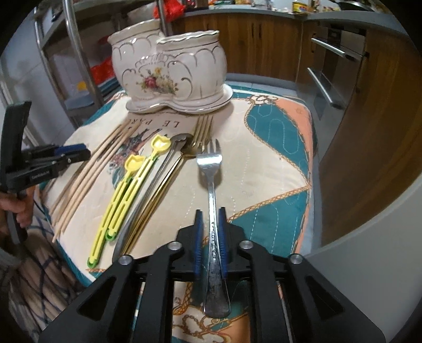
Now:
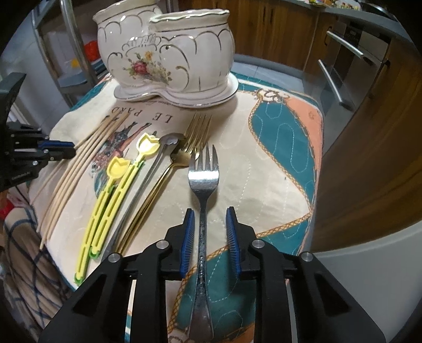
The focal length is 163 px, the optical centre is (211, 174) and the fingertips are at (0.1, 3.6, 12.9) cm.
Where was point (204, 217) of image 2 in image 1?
[212, 191]
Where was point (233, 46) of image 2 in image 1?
[225, 60]
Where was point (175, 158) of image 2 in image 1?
[185, 151]
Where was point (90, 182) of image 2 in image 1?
[108, 177]
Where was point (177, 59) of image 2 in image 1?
[182, 72]
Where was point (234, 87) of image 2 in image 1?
[229, 94]
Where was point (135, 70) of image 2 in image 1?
[146, 84]
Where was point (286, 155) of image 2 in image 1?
[279, 142]
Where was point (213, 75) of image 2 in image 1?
[211, 84]
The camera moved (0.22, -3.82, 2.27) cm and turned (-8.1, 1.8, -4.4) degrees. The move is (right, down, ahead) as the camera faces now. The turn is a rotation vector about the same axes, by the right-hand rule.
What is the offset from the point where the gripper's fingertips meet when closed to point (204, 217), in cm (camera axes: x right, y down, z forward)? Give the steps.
In image 1: (212, 191)
Lens distortion: small
With the camera's turn undone = (212, 191) rotated by (8.1, -1.8, 4.4) degrees = (206, 168)
Parallax in y = 168 − 217 = -49 px
Pixels from centre = 168 − 174 = -6 px
Depth = (focal length × move down − pixels from centre × move ahead) ÷ parallax = (163 × (-3.82) − (-6) × 2.27) ÷ (-49) = (-622.66 − (-13.62)) ÷ (-49) = -609.04 ÷ (-49) = 12.4 cm
Right of the camera = (x − centre x) × depth ÷ focal length = (204 − 211) × 12.4 ÷ 163 = -0.5 cm
Down from the camera = (y − centre y) × depth ÷ focal length = (217 − 174) × 12.4 ÷ 163 = 3.3 cm
Offset = (right, down, depth) − fingertips = (-0.5, 3.3, 12.4) − (0.1, 3.6, 12.9) = (-0.6, -0.3, -0.5) cm
Would the fingertips close on that exact spot? yes
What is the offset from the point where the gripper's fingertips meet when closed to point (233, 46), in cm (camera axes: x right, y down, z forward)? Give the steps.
In image 1: (225, 60)
Lens distortion: too large to triangulate
Estimated depth ≈ 12.9 cm
Right of the camera ≈ 2.3 cm
Down from the camera ≈ -13.4 cm
Offset = (right, down, depth) − fingertips = (2.3, -13.4, 12.9) − (0.1, 3.6, 12.9) = (2.2, -17.0, 0.0) cm
Would the fingertips close on that exact spot? no
